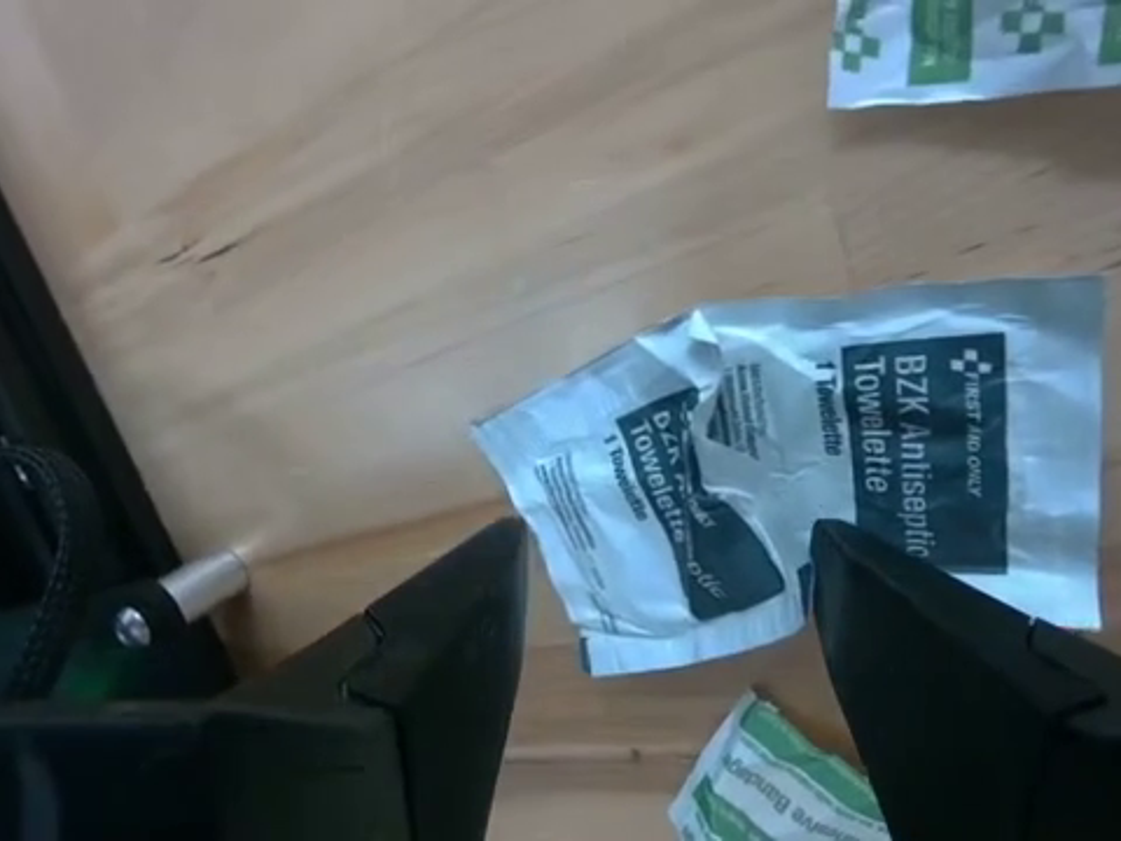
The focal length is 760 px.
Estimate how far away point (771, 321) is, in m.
0.107
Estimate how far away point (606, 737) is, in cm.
15.5
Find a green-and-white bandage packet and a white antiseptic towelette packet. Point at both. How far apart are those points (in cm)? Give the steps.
Green-and-white bandage packet: pixel (923, 50), depth ~ 9.2 cm
White antiseptic towelette packet: pixel (886, 409), depth ~ 10.5 cm
Gap across the image ~ 4.4 cm
Depth gap = 10.5 - 9.2 = 1.3 cm
Straight-line distance = sqrt(gap across the image**2 + depth gap**2) = sqrt(4.4**2 + 1.3**2) = 4.6 cm
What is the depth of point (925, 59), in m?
0.093
